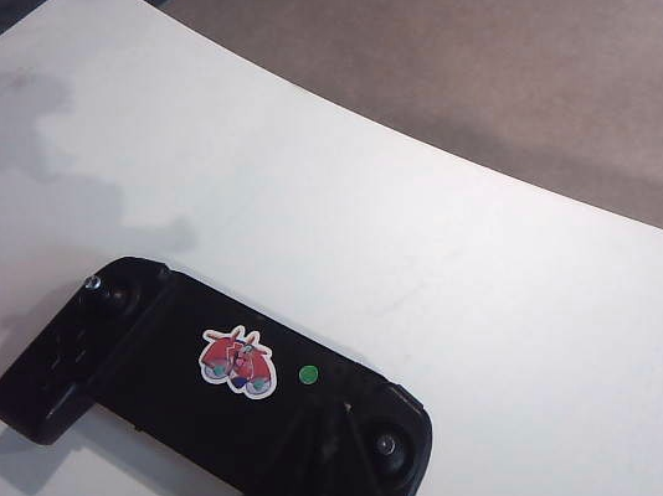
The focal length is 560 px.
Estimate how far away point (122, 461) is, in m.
0.302
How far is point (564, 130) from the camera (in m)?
1.385
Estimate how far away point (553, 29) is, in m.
1.592
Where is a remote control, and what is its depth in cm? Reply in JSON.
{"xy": [164, 368], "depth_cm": 30.1}
